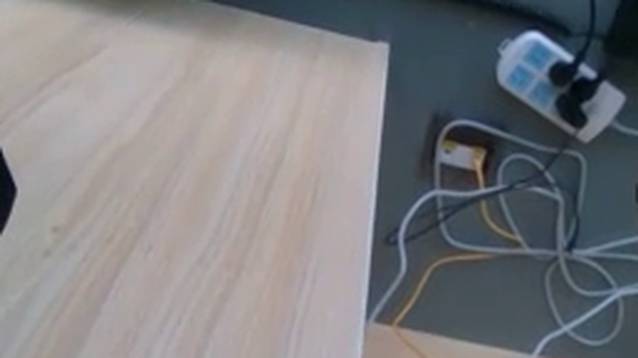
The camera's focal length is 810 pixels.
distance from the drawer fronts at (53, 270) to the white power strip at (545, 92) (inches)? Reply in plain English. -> Straight-line distance, the drawer fronts at (53, 270) to the white power strip at (545, 92): 27.5 inches.
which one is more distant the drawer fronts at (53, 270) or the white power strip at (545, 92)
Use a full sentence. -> In this photo, of the drawer fronts at (53, 270) and the white power strip at (545, 92), the more distant one is the white power strip.
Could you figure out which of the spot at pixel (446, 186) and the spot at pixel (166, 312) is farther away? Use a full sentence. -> Of the spot at pixel (446, 186) and the spot at pixel (166, 312), the more distant from the viewpoint is the spot at pixel (446, 186).
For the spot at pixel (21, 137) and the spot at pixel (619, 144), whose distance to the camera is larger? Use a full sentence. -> Depth comparison of the spot at pixel (21, 137) and the spot at pixel (619, 144): the farther is the spot at pixel (619, 144).
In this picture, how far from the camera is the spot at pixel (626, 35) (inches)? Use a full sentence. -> The picture puts the spot at pixel (626, 35) at a depth of 39.2 inches.
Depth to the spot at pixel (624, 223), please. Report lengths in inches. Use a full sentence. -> In this image, the depth of the spot at pixel (624, 223) is roughly 44.0 inches.
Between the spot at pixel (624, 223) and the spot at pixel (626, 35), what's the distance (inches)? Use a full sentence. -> As the crow flies, the spot at pixel (624, 223) to the spot at pixel (626, 35) is 10.8 inches.
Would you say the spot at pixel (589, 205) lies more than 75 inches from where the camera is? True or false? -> False
